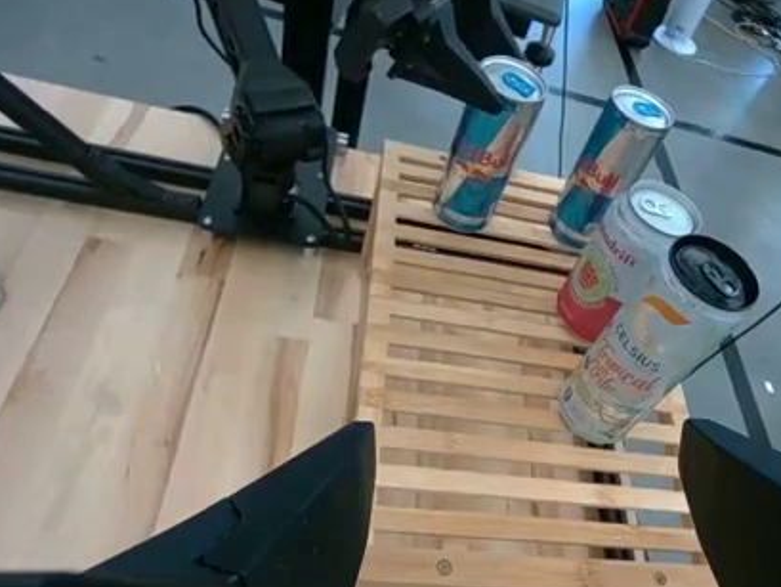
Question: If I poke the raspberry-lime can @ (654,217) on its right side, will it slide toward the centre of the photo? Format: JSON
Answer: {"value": "yes"}

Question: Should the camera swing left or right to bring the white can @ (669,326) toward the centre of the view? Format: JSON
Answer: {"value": "right"}

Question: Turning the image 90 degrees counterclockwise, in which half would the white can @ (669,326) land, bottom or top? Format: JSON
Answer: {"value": "top"}

